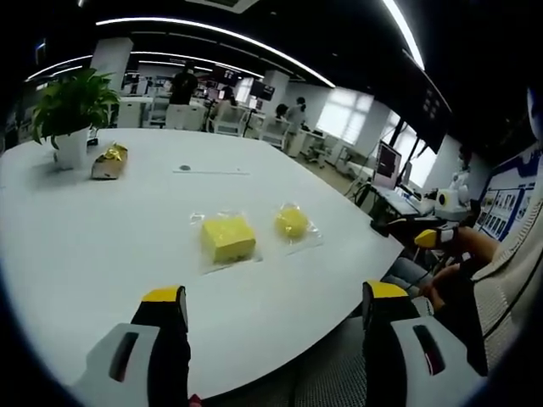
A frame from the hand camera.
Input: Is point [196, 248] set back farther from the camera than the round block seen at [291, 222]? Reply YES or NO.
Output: NO
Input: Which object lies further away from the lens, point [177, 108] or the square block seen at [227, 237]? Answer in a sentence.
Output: Given point [177, 108] and the square block seen at [227, 237], the farther one from the lens is point [177, 108].
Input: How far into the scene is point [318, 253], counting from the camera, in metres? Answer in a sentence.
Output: Relative to the camera, point [318, 253] sits at a depth of 0.422 metres.
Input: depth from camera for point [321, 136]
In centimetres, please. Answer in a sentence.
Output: Point [321, 136] lies at roughly 478.3 centimetres from the camera.
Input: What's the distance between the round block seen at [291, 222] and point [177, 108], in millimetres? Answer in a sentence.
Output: A string stretched from the round block seen at [291, 222] to point [177, 108] would measure 2855 millimetres.
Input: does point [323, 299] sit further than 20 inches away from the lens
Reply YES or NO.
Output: NO
